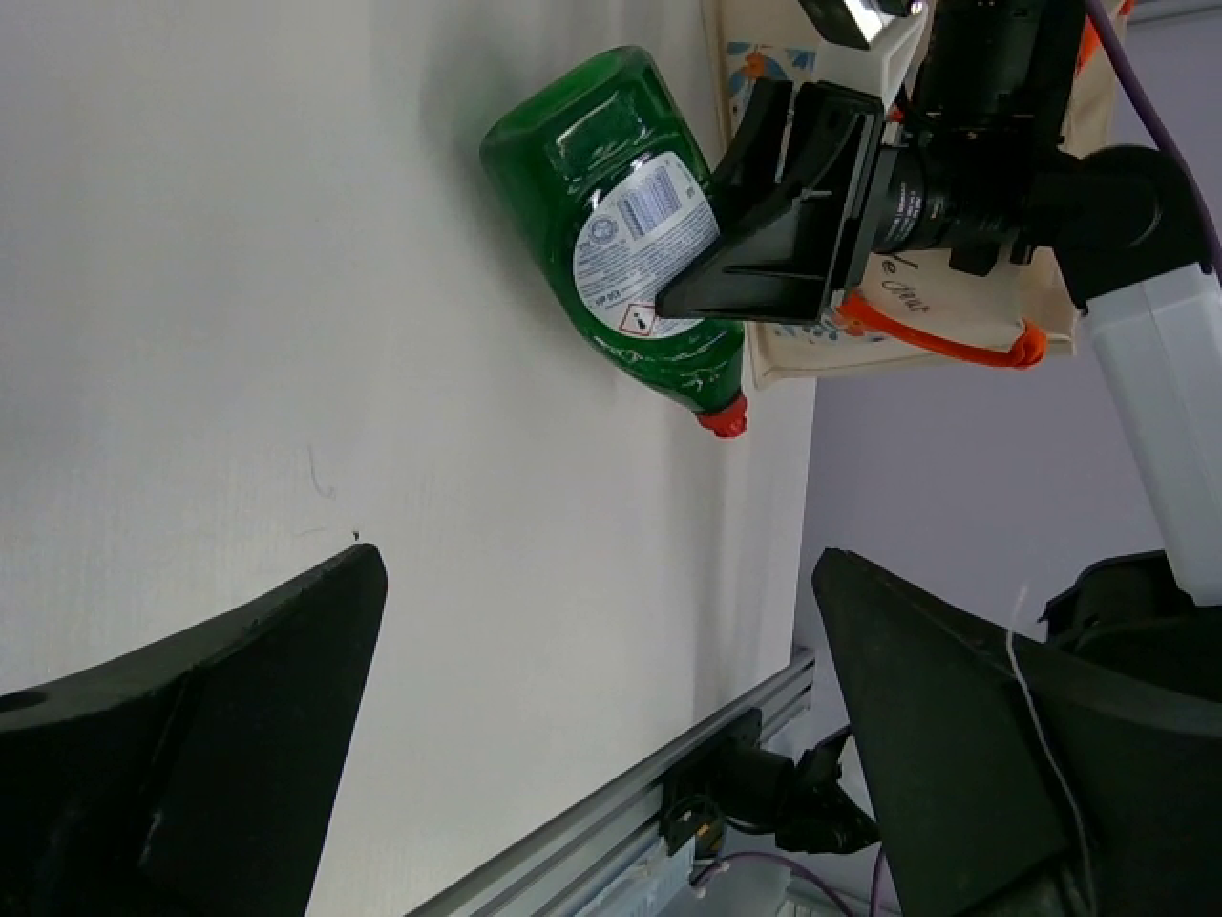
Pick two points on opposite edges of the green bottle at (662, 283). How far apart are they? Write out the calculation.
Physical size ≈ 20.6 cm
Endpoints: (552, 85), (744, 430)
Size in pixels = √((744 − 552)² + (430 − 85)²) = 395 px
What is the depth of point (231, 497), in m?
0.258
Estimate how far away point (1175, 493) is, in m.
0.382
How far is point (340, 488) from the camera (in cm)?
29.8
